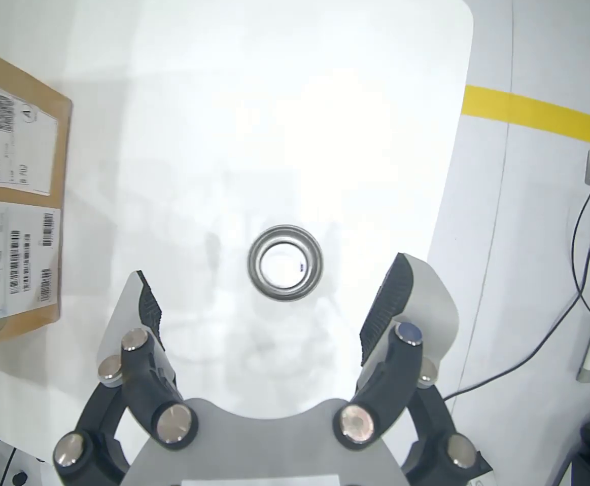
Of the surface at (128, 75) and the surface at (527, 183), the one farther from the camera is the surface at (527, 183).
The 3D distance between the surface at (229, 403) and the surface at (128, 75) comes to 343 millimeters.
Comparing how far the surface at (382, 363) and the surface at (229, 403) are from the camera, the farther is the surface at (229, 403).
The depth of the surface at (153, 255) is 233 millimeters.
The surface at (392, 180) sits 229 millimeters from the camera.
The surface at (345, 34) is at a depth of 221 millimeters.
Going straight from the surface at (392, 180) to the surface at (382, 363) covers 191 millimeters.
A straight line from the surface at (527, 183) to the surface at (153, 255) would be 1051 millimeters long.
